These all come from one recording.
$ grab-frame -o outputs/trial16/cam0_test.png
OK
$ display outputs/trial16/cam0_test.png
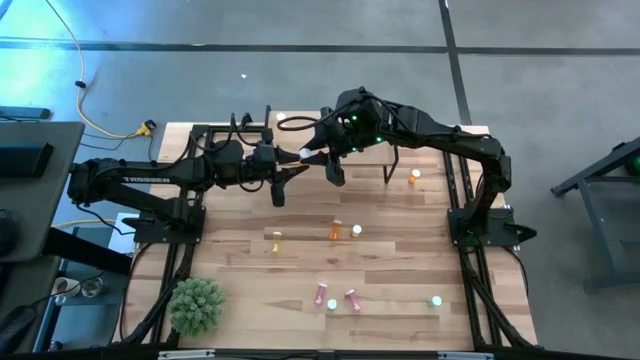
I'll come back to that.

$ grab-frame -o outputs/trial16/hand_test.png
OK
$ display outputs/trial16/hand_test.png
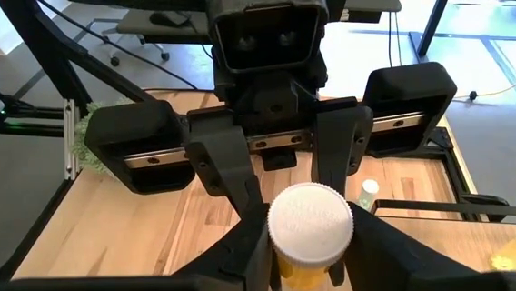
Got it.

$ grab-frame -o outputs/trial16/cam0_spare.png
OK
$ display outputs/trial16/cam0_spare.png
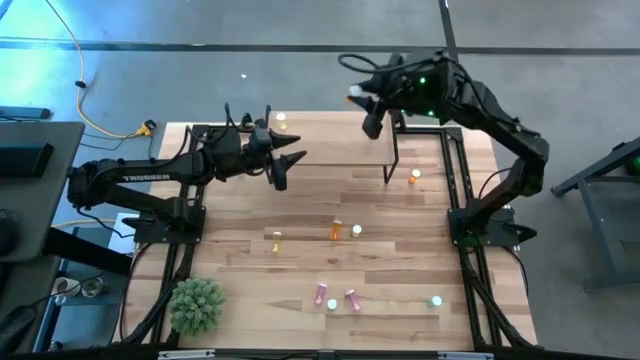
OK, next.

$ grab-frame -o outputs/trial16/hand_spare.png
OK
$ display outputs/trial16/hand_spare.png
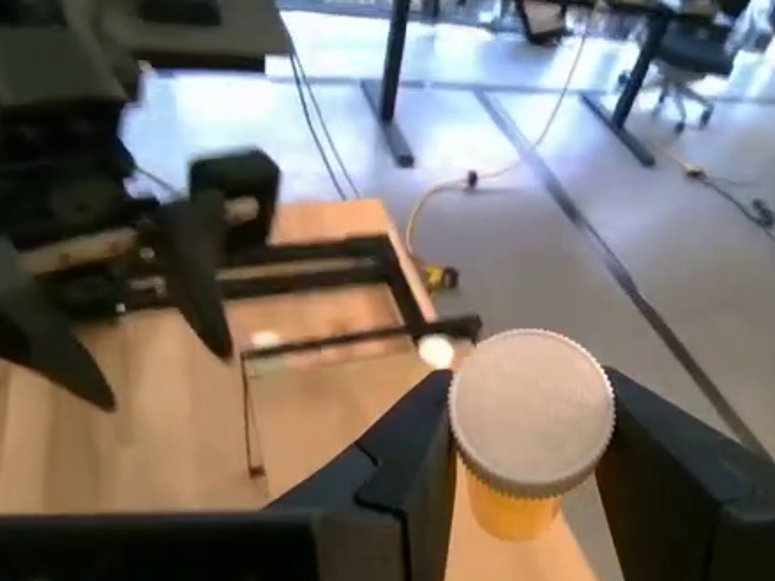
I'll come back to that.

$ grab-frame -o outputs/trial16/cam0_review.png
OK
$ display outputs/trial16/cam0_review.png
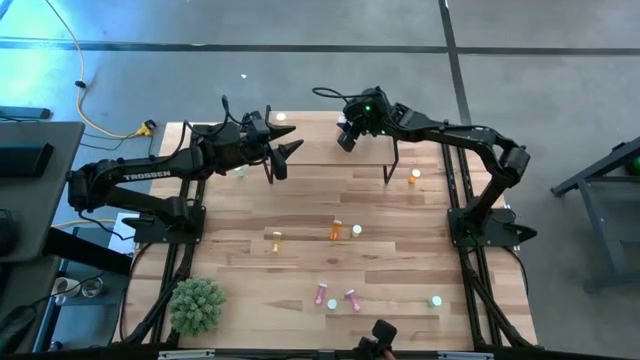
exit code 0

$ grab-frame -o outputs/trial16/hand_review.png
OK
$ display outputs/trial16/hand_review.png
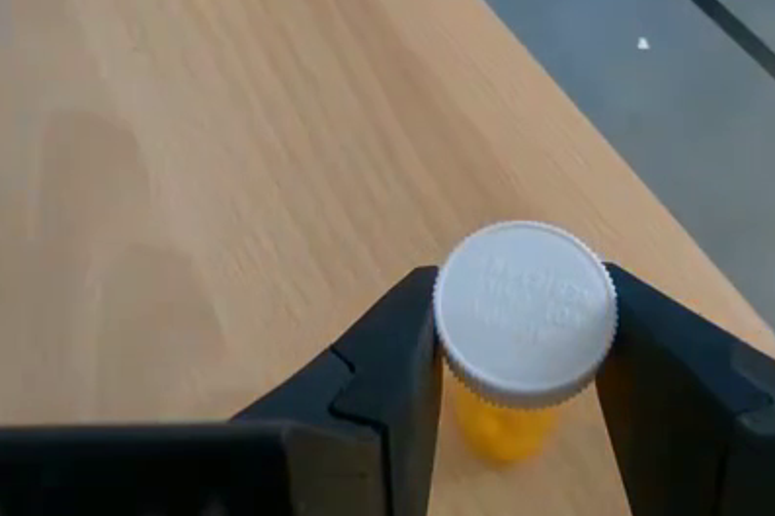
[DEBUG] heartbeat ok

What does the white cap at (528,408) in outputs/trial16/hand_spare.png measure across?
A gripper closing on the white cap at (528,408) in outputs/trial16/hand_spare.png needs an opening of about 2.5 centimetres.

